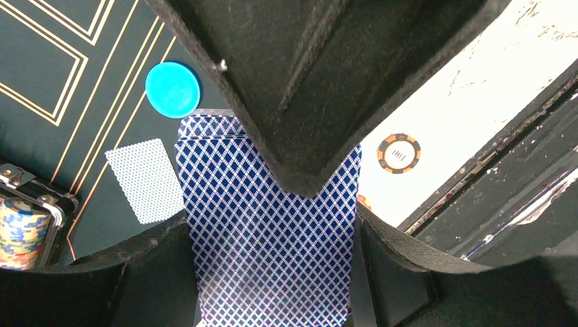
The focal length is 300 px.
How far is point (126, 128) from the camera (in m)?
0.287
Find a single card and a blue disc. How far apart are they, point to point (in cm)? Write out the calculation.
Single card: pixel (145, 179), depth ~ 30.7 cm
Blue disc: pixel (172, 89), depth ~ 26.5 cm
Gap across the image ~ 9.5 cm
Depth gap = 30.7 - 26.5 = 4.2 cm
Total distance = sqrt(gap across the image**2 + depth gap**2) = sqrt(9.5**2 + 4.2**2) = 10.4 cm
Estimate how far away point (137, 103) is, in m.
0.277
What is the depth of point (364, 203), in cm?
30.8
